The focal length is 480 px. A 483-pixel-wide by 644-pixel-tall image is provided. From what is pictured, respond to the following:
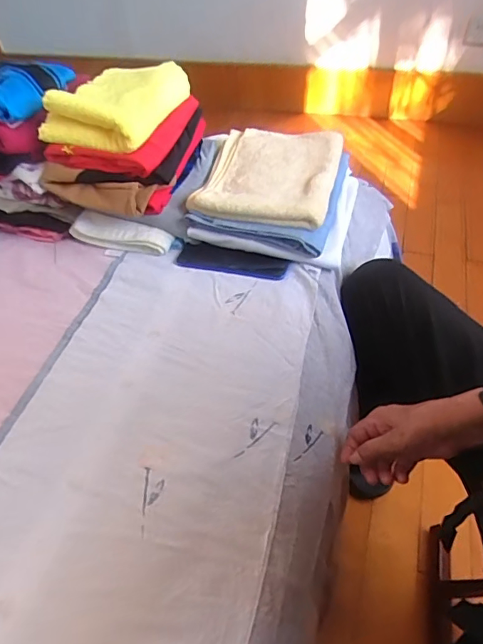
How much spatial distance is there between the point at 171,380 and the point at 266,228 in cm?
25.7

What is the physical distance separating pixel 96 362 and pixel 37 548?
21.7 cm

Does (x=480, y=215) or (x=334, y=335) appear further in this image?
(x=480, y=215)

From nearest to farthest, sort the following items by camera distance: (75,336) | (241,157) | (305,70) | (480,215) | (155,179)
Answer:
(75,336) → (155,179) → (241,157) → (480,215) → (305,70)

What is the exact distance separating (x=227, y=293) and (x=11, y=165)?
37.8 cm

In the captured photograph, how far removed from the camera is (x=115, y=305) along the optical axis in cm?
65.0

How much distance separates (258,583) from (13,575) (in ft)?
0.708

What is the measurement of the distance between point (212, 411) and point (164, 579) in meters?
0.170

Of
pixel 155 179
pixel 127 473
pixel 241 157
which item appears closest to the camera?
pixel 127 473

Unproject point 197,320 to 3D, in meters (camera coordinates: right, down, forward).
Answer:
(-0.057, -0.002, 0.623)

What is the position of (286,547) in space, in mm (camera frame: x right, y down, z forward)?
(43, 218, 468)

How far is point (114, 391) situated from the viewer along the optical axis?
1.825 feet

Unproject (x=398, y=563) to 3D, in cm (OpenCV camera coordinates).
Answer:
(28.5, 43.9, 87.6)

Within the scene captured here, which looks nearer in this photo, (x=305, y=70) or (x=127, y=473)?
(x=127, y=473)

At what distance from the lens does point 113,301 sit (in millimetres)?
657

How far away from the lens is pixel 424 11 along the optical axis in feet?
5.280

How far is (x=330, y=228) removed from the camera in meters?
0.691

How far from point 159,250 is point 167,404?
271mm

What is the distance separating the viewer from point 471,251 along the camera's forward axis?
1.417 metres

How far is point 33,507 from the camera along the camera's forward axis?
46.4cm

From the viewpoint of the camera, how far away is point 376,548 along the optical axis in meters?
0.888

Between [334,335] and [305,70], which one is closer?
[334,335]

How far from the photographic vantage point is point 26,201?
73.8cm
